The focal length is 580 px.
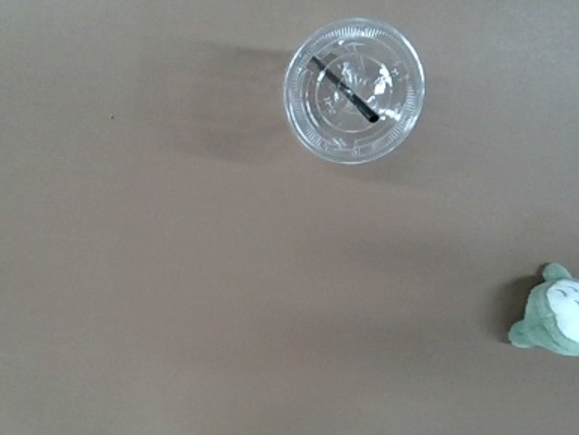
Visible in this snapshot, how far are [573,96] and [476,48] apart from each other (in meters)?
0.11

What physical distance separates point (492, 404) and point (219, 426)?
1.007 ft

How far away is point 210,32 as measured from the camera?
1.729 feet

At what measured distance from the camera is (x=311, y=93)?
0.42m

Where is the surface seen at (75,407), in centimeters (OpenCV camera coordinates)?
(-23.5, 20.8, 60.7)

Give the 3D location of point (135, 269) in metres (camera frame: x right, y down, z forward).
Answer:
(-0.156, 0.052, 0.575)

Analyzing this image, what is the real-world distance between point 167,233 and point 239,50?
0.612 feet

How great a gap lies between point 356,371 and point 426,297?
0.11 metres

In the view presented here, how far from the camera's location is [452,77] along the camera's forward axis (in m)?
0.56

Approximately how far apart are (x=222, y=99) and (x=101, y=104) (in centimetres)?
11.3

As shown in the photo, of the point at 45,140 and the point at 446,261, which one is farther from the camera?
the point at 446,261

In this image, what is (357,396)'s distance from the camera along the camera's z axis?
63.9 centimetres

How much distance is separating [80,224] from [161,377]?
0.19 metres

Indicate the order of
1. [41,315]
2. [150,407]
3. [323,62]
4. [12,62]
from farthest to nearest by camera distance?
[150,407] → [41,315] → [12,62] → [323,62]

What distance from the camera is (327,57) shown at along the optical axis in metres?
0.41

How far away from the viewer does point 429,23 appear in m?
0.55

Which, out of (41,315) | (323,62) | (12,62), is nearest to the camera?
(323,62)

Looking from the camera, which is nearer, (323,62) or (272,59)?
(323,62)

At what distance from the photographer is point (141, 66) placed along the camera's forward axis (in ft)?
1.73

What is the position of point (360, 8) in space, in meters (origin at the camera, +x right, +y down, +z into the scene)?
(0.062, -0.186, 0.536)

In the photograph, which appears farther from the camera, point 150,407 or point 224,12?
point 150,407

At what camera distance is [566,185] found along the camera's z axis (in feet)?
1.97

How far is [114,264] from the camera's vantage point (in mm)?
571
